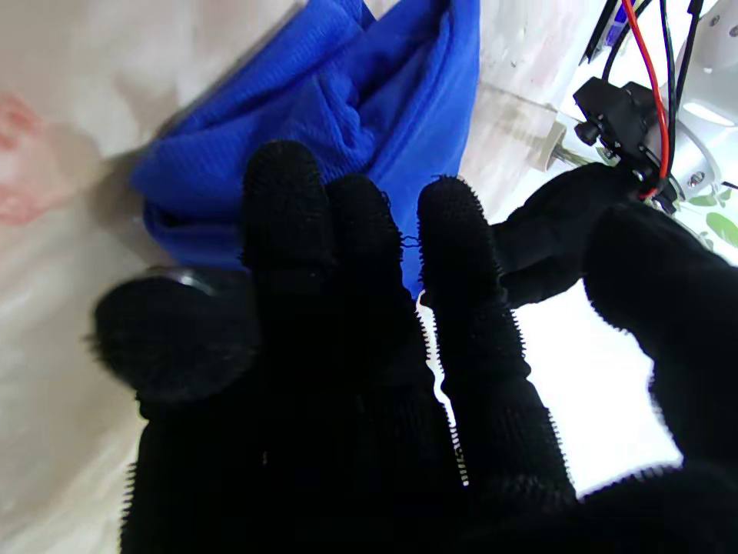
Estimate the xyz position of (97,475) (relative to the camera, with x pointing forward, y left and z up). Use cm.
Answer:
(18.0, 11.2, -8.2)

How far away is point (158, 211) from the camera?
121 mm

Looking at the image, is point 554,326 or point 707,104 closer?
point 707,104

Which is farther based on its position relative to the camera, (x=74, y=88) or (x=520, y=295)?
(x=520, y=295)

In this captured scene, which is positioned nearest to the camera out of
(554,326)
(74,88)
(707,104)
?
(74,88)

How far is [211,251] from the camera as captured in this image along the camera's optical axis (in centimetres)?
11.9

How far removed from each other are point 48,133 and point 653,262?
13.2cm

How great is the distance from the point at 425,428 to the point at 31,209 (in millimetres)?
108

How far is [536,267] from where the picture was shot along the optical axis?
291mm

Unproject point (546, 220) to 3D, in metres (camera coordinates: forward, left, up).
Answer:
(0.286, -0.125, 0.040)

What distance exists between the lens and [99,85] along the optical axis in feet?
0.349

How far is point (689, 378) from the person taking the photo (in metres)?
0.059

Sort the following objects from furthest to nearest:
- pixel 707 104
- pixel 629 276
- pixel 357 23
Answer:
pixel 707 104, pixel 357 23, pixel 629 276

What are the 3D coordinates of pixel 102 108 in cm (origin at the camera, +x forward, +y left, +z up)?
(11.0, 6.7, 4.3)

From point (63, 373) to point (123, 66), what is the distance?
96 mm

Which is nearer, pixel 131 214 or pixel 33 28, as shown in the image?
pixel 33 28

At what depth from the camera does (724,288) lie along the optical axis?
5.9cm

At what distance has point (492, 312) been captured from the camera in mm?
97

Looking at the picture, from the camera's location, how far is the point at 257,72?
0.433 ft

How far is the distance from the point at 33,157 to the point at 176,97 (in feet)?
0.132

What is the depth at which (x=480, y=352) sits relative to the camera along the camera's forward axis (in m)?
0.094

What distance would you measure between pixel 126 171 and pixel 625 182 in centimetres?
29.8
